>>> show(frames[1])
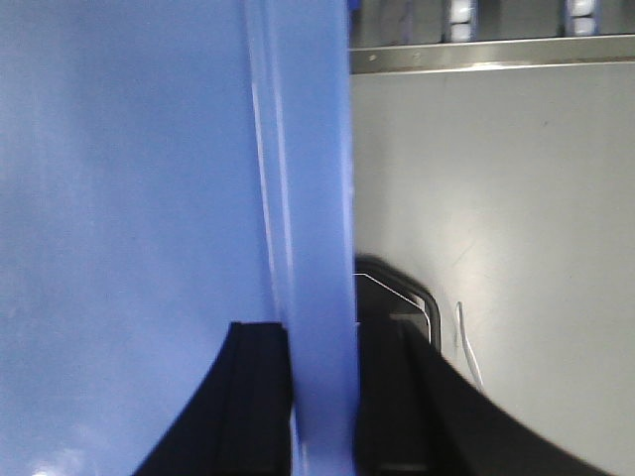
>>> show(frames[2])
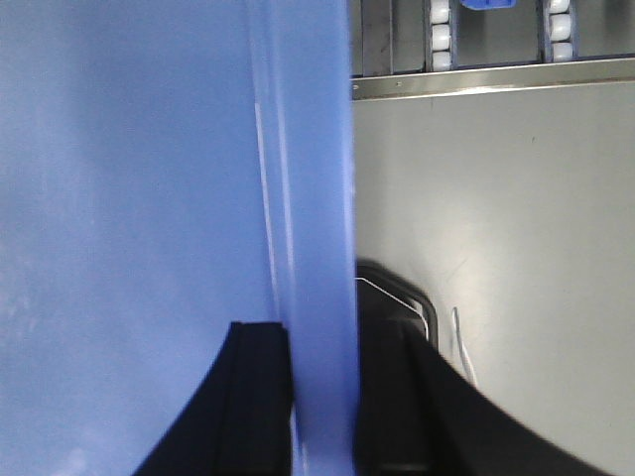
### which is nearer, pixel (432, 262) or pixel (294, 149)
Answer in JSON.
{"estimate": "pixel (294, 149)"}

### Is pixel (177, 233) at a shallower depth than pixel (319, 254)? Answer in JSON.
{"estimate": false}

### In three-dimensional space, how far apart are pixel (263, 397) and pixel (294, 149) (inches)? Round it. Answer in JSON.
{"estimate_in": 2}

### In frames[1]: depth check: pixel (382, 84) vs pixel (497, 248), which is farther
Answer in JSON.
{"estimate": "pixel (382, 84)"}

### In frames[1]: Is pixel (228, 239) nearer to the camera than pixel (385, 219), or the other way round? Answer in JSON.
{"estimate": "pixel (228, 239)"}

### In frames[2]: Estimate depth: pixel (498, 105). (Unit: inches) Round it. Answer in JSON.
{"estimate_in": 38}

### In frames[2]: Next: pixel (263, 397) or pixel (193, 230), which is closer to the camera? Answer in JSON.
{"estimate": "pixel (263, 397)"}

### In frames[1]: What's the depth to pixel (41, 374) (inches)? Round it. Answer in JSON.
{"estimate_in": 7}

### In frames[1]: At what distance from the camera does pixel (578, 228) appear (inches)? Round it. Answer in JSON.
{"estimate_in": 38}

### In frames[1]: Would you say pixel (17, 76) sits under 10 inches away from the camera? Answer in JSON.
{"estimate": true}

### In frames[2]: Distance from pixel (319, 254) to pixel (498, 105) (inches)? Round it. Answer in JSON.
{"estimate_in": 38}

